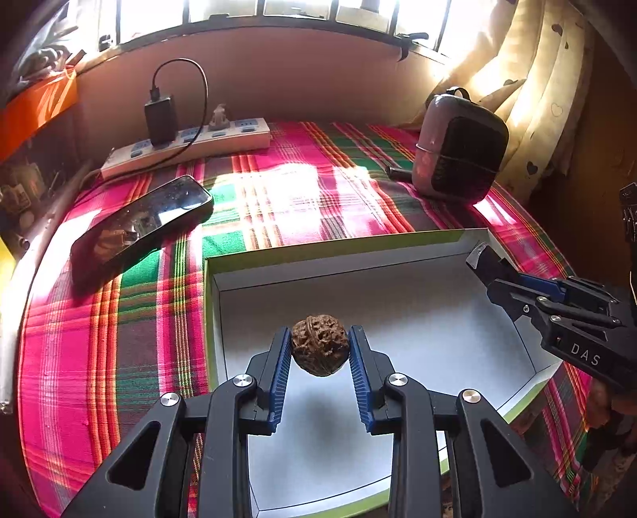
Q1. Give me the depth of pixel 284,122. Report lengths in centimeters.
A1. 38.5 cm, roughly.

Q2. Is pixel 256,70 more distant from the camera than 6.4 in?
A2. yep

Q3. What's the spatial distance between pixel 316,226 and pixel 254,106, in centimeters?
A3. Estimated: 34.7 cm.

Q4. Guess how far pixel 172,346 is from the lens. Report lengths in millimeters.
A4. About 132 mm.

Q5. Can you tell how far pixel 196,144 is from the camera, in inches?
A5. About 10.3 in.

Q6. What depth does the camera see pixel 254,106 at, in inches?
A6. Around 15.1 in.

